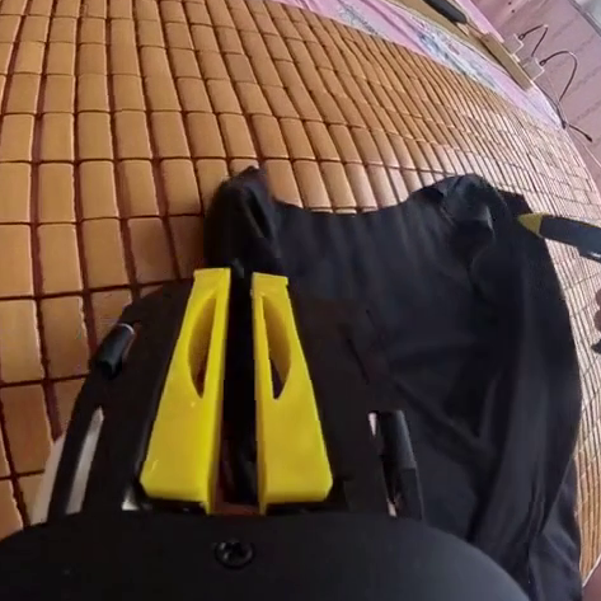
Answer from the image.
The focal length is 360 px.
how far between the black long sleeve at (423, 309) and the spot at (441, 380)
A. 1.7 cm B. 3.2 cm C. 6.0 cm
C.
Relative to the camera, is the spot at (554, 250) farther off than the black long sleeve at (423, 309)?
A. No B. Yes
B.
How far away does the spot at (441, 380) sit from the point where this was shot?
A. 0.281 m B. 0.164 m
A.
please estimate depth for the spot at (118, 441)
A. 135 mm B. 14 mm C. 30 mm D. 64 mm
D.
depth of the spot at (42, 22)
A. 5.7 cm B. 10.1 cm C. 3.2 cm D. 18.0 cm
D.
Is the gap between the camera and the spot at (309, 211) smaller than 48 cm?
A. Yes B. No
A.
